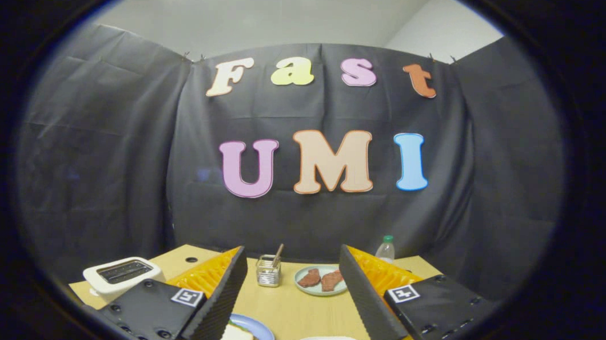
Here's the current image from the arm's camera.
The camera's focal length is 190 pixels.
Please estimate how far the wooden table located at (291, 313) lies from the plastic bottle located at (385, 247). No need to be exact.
around 36 cm
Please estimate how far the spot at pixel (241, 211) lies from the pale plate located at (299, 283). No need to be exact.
around 47 cm
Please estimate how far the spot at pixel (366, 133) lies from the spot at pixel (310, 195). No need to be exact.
around 42 cm
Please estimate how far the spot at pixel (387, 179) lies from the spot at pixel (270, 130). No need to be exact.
around 61 cm
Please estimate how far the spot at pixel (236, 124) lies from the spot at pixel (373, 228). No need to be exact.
around 88 cm
